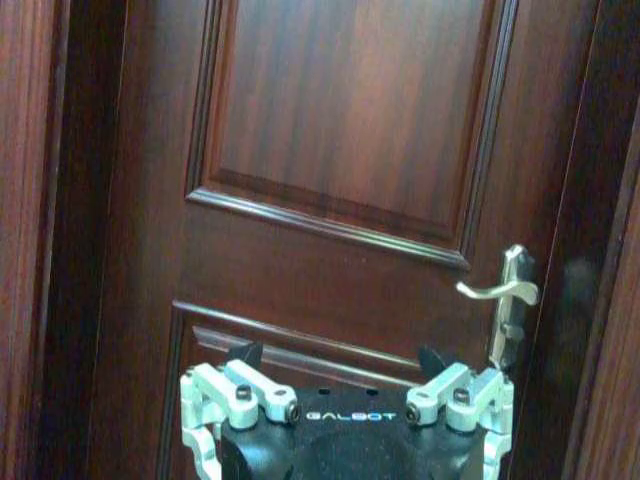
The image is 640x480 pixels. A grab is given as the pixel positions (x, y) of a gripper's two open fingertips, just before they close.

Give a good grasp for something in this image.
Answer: [[485, 302], [488, 271]]

